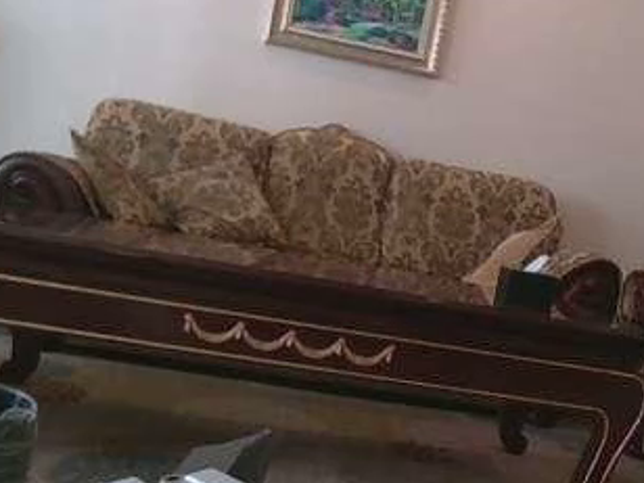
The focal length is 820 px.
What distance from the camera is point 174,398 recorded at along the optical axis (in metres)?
2.583

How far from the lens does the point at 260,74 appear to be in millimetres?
3839

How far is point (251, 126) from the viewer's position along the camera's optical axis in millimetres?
3625

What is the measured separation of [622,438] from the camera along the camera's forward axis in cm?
183.0

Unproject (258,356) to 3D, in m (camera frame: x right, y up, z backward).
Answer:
(-0.133, -0.249, -1.795)

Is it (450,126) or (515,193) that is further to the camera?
(450,126)

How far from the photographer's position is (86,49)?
381.8 cm

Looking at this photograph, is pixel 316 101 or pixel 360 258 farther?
pixel 316 101

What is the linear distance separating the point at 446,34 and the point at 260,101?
92.5 centimetres

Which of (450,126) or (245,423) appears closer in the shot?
(245,423)

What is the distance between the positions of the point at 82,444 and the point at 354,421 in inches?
35.94

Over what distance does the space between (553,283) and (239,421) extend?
1.010 metres

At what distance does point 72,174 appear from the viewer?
297.1 centimetres

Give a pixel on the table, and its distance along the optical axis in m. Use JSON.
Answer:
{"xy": [249, 314], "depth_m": 1.789}

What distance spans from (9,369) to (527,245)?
184.7cm

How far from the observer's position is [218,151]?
352.2 cm

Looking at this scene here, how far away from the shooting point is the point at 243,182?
342.7cm

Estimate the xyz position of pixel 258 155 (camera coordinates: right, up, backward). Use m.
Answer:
(-0.261, 0.364, -3.563)
